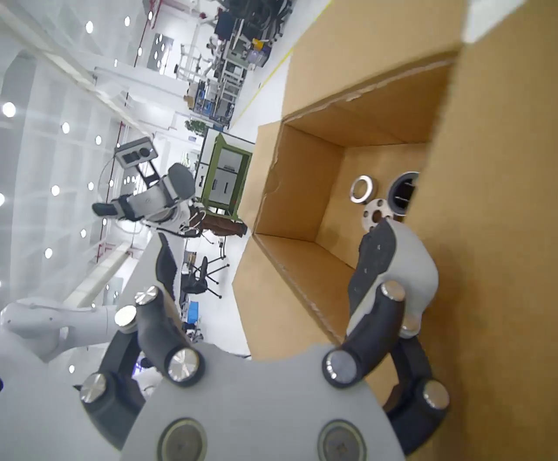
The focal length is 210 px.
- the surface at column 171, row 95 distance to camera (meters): 5.145
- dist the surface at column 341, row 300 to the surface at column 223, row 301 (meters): 3.329
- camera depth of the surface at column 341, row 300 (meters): 0.249
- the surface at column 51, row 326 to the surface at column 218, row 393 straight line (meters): 0.614
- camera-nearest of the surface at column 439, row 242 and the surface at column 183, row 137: surface at column 439, row 242
